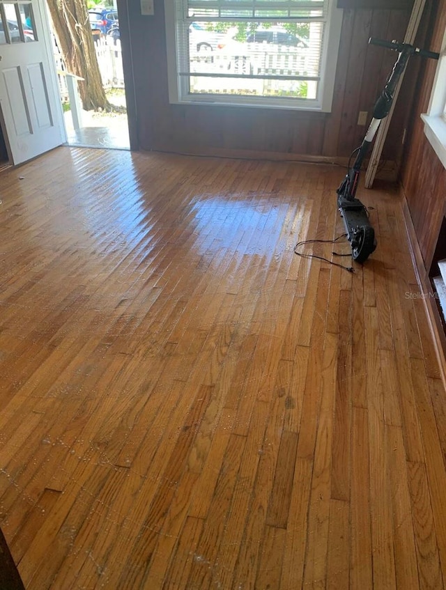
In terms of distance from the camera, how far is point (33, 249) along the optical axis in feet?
9.61

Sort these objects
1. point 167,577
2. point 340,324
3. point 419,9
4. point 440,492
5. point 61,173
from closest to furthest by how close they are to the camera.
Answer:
point 167,577 < point 440,492 < point 340,324 < point 419,9 < point 61,173

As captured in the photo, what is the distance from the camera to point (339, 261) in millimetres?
2803

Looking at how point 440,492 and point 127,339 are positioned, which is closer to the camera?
point 440,492

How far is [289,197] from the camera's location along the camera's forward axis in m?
3.79

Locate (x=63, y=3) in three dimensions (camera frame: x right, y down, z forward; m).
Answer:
(-2.17, -3.98, 6.25)

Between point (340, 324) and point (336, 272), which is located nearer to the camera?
point (340, 324)

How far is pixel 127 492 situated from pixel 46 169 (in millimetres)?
3680

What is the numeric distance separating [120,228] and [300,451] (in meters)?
2.15

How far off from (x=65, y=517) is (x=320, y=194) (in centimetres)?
316

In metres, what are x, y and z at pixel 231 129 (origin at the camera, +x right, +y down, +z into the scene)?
(0.09, -1.68, 4.66)

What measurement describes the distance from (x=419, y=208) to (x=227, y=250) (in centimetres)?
126

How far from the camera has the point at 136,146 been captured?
4.94m

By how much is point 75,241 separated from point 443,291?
2221 millimetres

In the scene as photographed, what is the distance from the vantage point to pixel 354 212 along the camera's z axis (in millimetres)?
3271

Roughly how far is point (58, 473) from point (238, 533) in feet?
2.04

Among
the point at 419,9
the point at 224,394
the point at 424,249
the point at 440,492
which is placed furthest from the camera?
the point at 419,9

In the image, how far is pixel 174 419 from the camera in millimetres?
1724

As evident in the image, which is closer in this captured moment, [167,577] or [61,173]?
[167,577]

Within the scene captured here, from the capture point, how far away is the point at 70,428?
1.68 meters

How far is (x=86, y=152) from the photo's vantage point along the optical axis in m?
4.86

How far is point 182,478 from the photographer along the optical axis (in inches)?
59.4

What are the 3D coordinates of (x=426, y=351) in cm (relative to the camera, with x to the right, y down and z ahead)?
(92, 25, 206)
